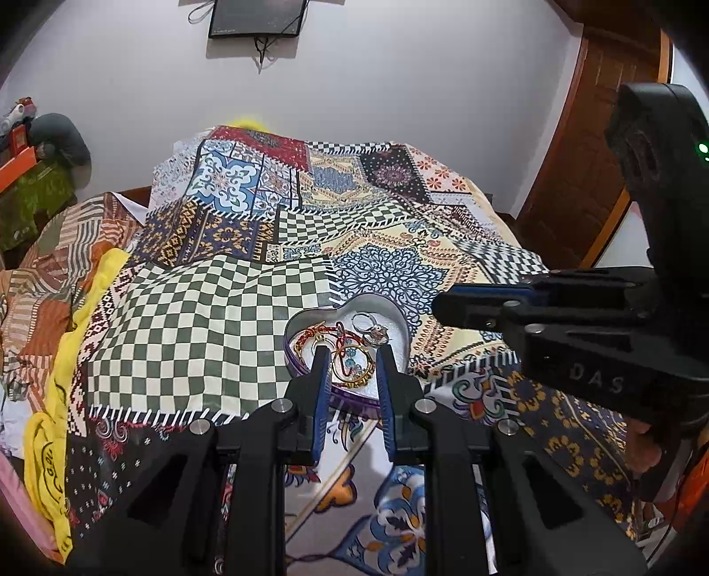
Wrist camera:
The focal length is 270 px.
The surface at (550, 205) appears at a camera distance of 1.60 m.
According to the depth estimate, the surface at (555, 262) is 1.60 m from the camera.
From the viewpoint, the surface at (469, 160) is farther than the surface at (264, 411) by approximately 1.48 m.
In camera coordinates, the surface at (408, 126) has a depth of 1.30 m.
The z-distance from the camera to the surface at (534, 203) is 1.76 m.
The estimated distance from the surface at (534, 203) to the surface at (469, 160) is 0.72 m.
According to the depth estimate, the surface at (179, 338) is 0.19 m from the camera.
